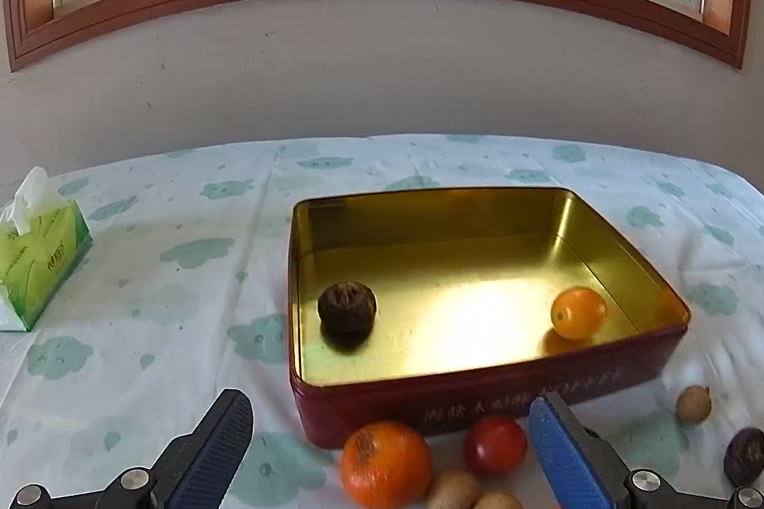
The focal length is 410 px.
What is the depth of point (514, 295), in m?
0.298
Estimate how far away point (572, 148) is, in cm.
56.5
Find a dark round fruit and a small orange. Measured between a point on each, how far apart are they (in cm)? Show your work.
Dark round fruit: at (348, 303), depth ≈ 25.3 cm
Small orange: at (385, 466), depth ≈ 16.2 cm
Gap across the image ≈ 6.9 cm
Depth gap = 25.3 - 16.2 = 9.1 cm
Straight-line distance = sqrt(gap across the image^2 + depth gap^2) = sqrt(6.9^2 + 9.1^2) = 11.4 cm
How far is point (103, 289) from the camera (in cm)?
29.4
